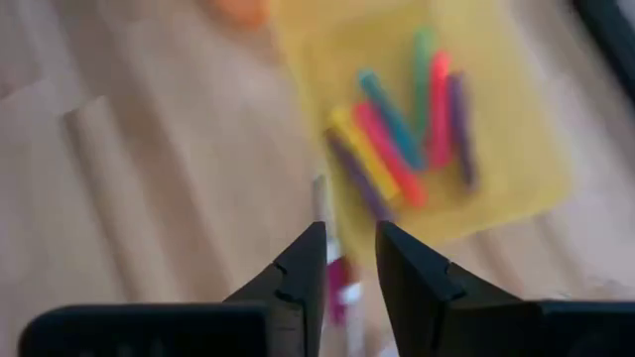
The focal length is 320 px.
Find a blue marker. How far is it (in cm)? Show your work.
Position in the image: (391, 115)
Edge pixels: (364, 70), (422, 169)
Size in the image = sqrt((422 - 364)^2 + (169 - 70)^2) = 115 px
Actual size: about 8.7 cm
Distance from the camera = focal length * actual size / size in the image = 320 * 8.7 / 115 = 24.2 cm
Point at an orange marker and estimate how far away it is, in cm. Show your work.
Position in the image: (367, 119)
Edge pixels: (358, 104), (421, 205)
Size in the image = sqrt((421 - 358)^2 + (205 - 104)^2) = 119 px
Actual size: about 8.7 cm
Distance from the camera = focal length * actual size / size in the image = 320 * 8.7 / 119 = 23.4 cm
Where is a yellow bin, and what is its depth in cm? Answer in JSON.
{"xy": [342, 36], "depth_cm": 25.2}
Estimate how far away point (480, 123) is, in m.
0.231
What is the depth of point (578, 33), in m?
0.233
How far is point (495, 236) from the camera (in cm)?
22.7
